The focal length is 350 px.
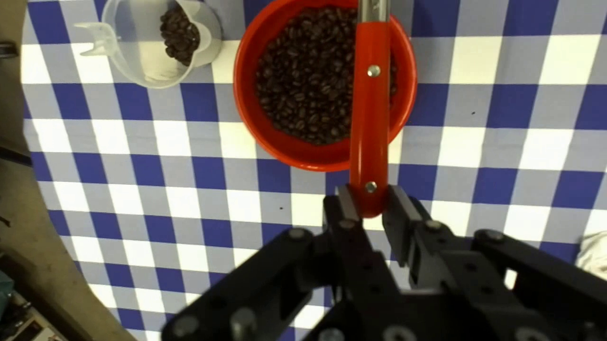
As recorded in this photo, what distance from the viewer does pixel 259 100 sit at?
1.148ft

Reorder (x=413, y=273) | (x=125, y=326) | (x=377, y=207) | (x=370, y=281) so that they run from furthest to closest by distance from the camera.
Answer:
(x=125, y=326)
(x=377, y=207)
(x=413, y=273)
(x=370, y=281)

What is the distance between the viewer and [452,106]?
347 millimetres

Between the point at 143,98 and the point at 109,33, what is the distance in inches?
3.10

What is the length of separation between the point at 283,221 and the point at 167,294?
232 mm

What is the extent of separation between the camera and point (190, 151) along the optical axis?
417 mm

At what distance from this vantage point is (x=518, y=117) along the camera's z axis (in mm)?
341

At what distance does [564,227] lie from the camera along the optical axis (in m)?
0.379

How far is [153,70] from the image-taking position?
1.231 ft

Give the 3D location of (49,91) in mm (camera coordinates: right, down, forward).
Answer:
(-306, -95, 419)

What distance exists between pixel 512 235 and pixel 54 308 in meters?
2.108

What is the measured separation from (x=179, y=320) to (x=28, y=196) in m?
1.827

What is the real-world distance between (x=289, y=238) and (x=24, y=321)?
2022 millimetres

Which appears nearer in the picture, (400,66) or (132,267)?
(400,66)

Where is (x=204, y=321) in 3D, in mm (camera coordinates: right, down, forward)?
(-24, 37, 85)

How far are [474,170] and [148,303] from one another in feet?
1.619

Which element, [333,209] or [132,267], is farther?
[132,267]

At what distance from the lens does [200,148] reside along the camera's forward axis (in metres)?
0.413

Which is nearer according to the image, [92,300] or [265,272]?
[265,272]

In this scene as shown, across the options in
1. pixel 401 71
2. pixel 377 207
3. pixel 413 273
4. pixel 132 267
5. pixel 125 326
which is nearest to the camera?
pixel 413 273

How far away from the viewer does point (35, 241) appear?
5.244ft

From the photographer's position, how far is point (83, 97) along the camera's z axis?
41.5 centimetres

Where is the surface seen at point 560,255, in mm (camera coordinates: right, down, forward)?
(290, 97, 393)
